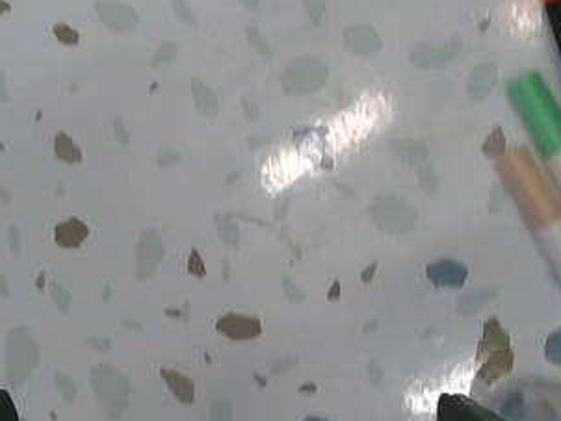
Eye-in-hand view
> Range to the spot at pixel (339, 93)?
294mm
> Tell me which of the spot at pixel (556, 106) and the spot at pixel (162, 288) is more distant from the lens.
the spot at pixel (162, 288)
> what is distance of the spot at pixel (487, 56) to the camera
276mm
